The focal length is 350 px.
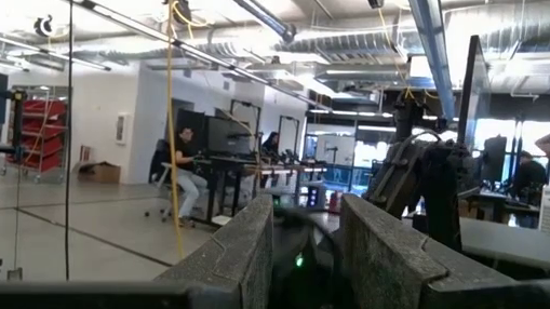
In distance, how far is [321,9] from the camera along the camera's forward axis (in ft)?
12.785

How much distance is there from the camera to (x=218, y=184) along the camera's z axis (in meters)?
4.234

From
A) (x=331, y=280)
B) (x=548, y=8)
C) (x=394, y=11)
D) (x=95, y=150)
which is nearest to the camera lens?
(x=331, y=280)

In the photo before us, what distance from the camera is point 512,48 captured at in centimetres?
311.1

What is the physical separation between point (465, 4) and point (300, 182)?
9.727 ft

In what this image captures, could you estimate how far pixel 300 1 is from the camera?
12.478ft

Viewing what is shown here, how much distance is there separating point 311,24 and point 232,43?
105.8 cm

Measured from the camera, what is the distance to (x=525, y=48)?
310.7 cm

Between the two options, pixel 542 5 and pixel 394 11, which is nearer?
pixel 542 5

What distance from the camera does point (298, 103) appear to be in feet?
17.691

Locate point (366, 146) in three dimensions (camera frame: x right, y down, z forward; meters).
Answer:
(1.326, -0.116, 5.051)

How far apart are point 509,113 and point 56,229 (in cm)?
564.0

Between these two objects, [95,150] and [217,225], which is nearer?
[217,225]

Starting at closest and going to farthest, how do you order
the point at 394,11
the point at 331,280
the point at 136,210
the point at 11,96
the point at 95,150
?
the point at 331,280 → the point at 11,96 → the point at 394,11 → the point at 136,210 → the point at 95,150

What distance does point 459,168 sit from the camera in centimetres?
47.6

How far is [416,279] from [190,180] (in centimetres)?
428.3

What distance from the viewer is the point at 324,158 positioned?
5123 mm

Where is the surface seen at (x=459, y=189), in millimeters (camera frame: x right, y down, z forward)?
(263, 50, 494)

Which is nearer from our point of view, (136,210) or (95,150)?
(136,210)

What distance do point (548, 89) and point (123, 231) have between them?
18.019 feet

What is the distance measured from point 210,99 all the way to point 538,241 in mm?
5108

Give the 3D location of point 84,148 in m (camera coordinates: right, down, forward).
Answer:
(-3.282, -0.101, 6.019)

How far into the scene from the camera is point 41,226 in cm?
346.1
